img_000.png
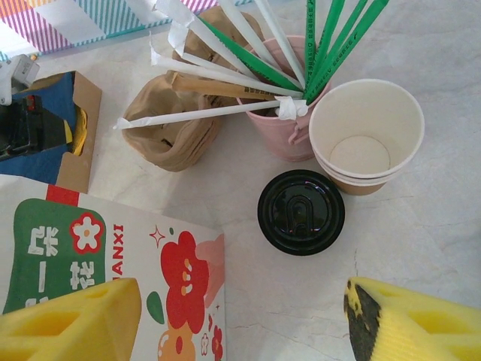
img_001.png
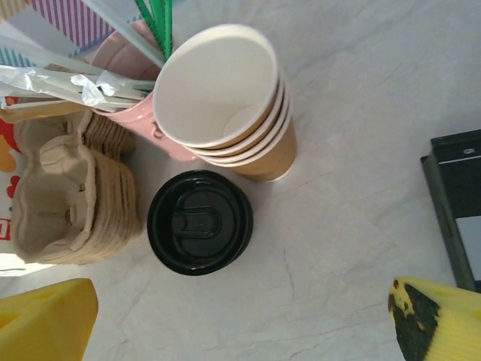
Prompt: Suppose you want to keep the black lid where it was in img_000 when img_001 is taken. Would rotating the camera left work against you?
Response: No

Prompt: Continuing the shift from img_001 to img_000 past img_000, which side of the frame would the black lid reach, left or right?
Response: Right

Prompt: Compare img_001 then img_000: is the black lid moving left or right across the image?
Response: Right

